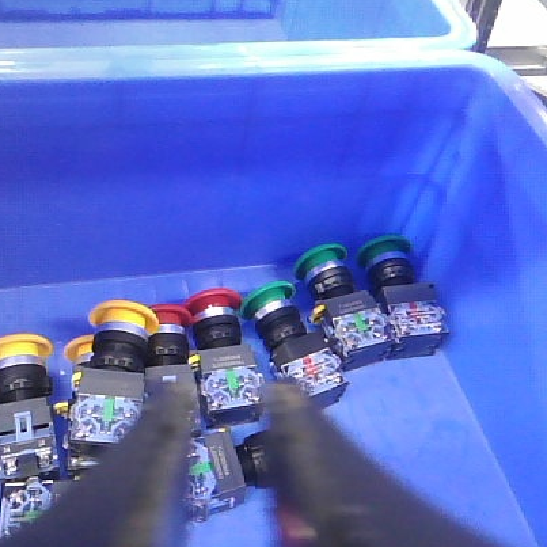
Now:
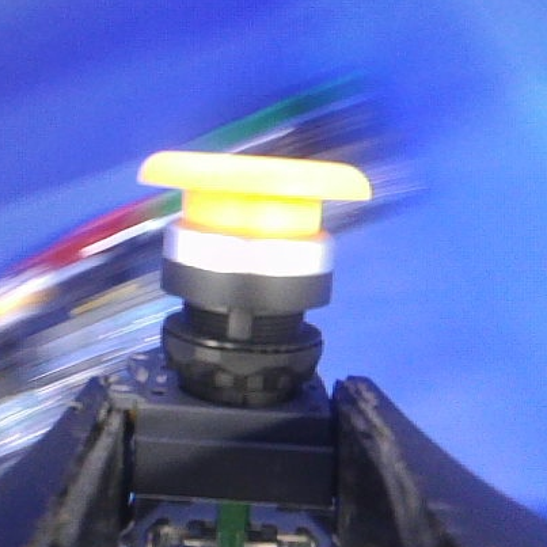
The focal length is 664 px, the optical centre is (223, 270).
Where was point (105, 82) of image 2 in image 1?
[272, 176]
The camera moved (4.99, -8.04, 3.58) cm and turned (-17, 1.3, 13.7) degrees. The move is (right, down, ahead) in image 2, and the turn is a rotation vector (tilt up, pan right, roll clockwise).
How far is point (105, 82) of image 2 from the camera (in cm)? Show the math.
Match in image 1: (272, 176)
Lens distortion: small
Without the rotation = (272, 176) rotated by (17, -1.3, -13.7) degrees = (210, -47)
Parallax in y = -47 − 82 = -129 px
Pixels from centre = -47 − 270 = -317 px
Depth = (focal length × move down − pixels from centre × move ahead) / parallax = (664 × (-8.04) − (-317) × 3.58) / (-129) = (-5338.56 − (-1134.86)) / (-129) = -4203.7 / (-129) = 32.6 cm
